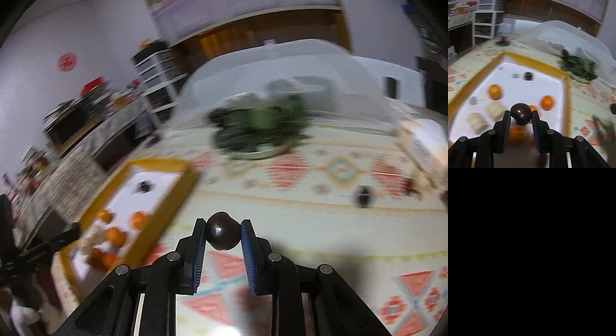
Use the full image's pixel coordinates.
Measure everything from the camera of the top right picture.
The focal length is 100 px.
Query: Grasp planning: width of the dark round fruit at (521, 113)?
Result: 2.5 cm
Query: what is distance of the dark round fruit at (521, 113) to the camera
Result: 11.8 cm
